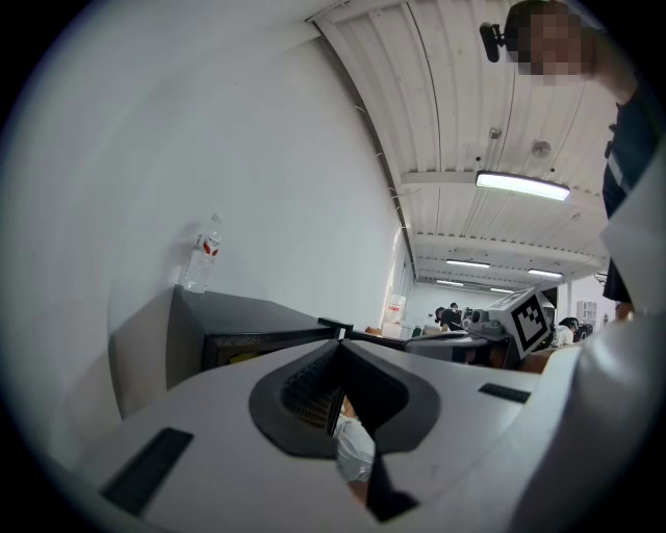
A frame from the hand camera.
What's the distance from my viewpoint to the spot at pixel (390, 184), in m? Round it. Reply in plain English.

Close to 2.0 metres.

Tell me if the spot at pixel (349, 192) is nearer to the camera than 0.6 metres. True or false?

false

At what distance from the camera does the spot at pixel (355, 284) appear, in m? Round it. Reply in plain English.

Looks like 1.4 metres.

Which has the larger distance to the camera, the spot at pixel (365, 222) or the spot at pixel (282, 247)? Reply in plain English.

The spot at pixel (365, 222).

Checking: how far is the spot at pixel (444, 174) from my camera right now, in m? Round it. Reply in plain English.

Roughly 1.6 metres.

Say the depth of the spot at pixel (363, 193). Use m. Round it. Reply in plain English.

The camera is 1.3 metres from the spot at pixel (363, 193).

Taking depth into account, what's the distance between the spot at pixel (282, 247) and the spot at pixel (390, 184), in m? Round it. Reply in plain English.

About 2.0 metres.

